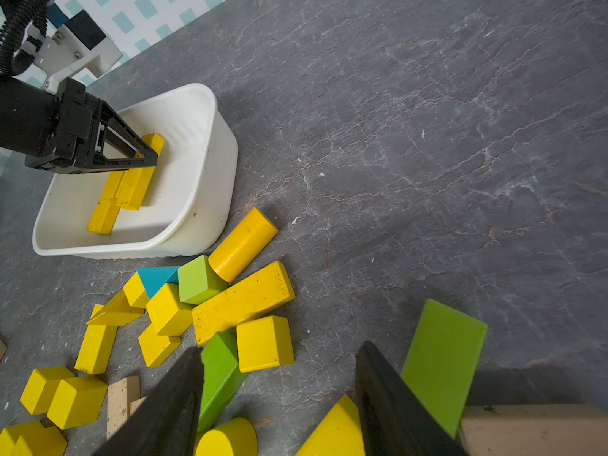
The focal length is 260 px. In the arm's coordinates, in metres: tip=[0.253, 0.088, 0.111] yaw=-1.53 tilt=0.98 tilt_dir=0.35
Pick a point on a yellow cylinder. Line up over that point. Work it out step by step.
Yellow cylinder: pixel (255, 230)
Where the gripper would land: (338, 361)
Offset right in the picture ≈ -0.054 m
Offset up in the picture ≈ 0.091 m
Picture right, in the arm's axes = (cos(yaw), sin(yaw)) = (cos(-1.53), sin(-1.53)) = (0.041, -0.999)
Picture up, in the arm's axes = (-sin(yaw), cos(yaw)) = (0.999, 0.041)
Move = offset right * picture right + offset up * picture up = -0.054 * (0.041, -0.999) + 0.091 * (0.999, 0.041) = (0.089, 0.058) m
Target = tip + move = (0.253, 0.088) + (0.089, 0.058) = (0.342, 0.146) m
Length of the move = sqrt(0.089^2 + 0.058^2) = 0.106 m
Lined up before the move (within 0.02 m)? 0.106 >= 0.02, so no
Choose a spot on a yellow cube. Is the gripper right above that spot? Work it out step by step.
Yellow cube: pixel (263, 336)
Where the gripper would land: (338, 361)
Offset right in the picture ≈ -0.043 m
Offset up in the picture ≈ 0.014 m
Picture right, in the arm's axes = (cos(yaw), sin(yaw)) = (cos(-1.53), sin(-1.53)) = (0.041, -0.999)
Picture up, in the arm's axes = (-sin(yaw), cos(yaw)) = (0.999, 0.041)
Move = offset right * picture right + offset up * picture up = -0.043 * (0.041, -0.999) + 0.014 * (0.999, 0.041) = (0.012, 0.044) m
Target = tip + move = (0.253, 0.088) + (0.012, 0.044) = (0.265, 0.132) m
Length of the move = sqrt(0.012^2 + 0.044^2) = 0.046 m
Lined up (within 0.02 m)? 0.046 >= 0.02, so no
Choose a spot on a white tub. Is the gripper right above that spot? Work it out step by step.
White tub: pixel (176, 225)
Where the gripper would land: (338, 361)
Offset right in the picture ≈ -0.111 m
Offset up in the picture ≈ 0.093 m
Picture right, in the arm's axes = (cos(yaw), sin(yaw)) = (cos(-1.53), sin(-1.53)) = (0.041, -0.999)
Picture up, in the arm's axes = (-sin(yaw), cos(yaw)) = (0.999, 0.041)
Move = offset right * picture right + offset up * picture up = -0.111 * (0.041, -0.999) + 0.093 * (0.999, 0.041) = (0.088, 0.115) m
Target = tip + move = (0.253, 0.088) + (0.088, 0.115) = (0.341, 0.203) m
Length of the move = sqrt(0.088^2 + 0.115^2) = 0.145 m
Lined up (within 0.02 m)? 0.145 >= 0.02, so no
